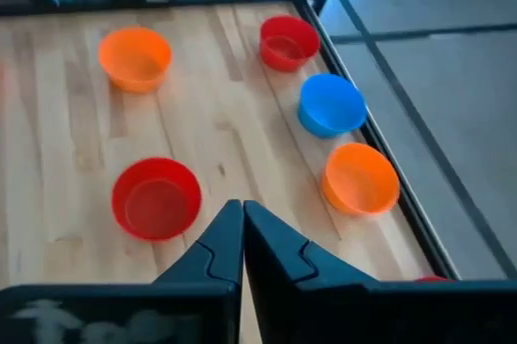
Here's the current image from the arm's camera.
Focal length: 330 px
Moving the blue mini bowl at pixel (333,112) over to the red mini bowl at pixel (156,197) requires a horizontal shift in the frame to the left.
In this picture, the orange bowl at pixel (134,53) is positioned, with respect to the blue mini bowl at pixel (333,112), to the left.
The way the orange bowl at pixel (134,53) must go, vertically in the frame, to land at the red mini bowl at pixel (156,197) is down.
